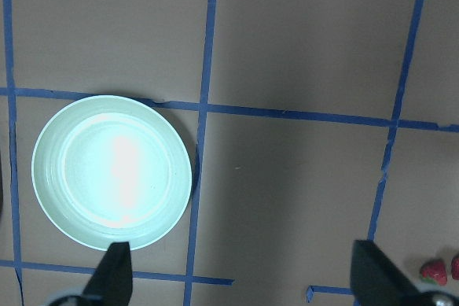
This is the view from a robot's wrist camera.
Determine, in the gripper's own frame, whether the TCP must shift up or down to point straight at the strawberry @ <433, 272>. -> down
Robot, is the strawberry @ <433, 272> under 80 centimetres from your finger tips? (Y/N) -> Y
